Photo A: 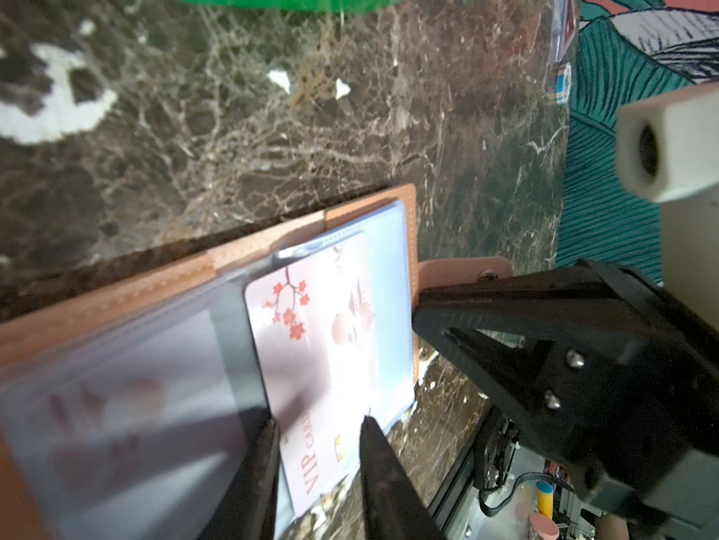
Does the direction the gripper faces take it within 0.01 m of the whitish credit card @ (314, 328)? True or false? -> False
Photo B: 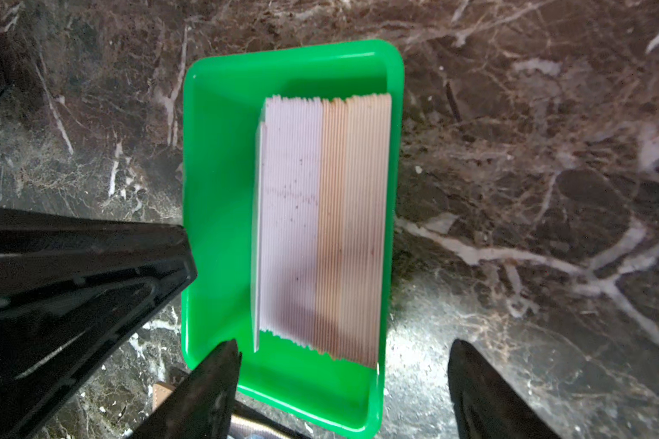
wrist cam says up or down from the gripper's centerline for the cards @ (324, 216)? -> Up
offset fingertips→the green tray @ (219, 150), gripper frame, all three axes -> Left 0.056 m / up 0.044 m / forward 0.069 m
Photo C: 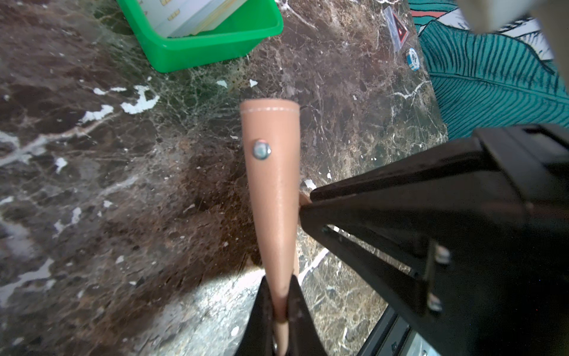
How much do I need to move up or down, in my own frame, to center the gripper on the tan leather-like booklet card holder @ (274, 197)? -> Up 0.048 m
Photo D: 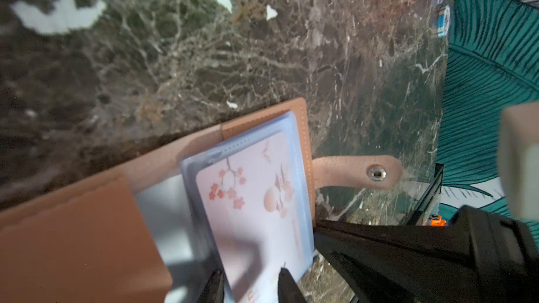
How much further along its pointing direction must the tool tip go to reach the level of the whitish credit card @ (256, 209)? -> 0.018 m
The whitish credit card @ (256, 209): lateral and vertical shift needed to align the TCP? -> Right 0.005 m / up 0.026 m
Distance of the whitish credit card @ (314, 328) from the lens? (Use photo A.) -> 0.101 m
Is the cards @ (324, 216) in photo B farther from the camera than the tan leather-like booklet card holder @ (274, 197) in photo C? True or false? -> True
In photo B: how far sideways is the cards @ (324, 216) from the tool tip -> Left 0.004 m
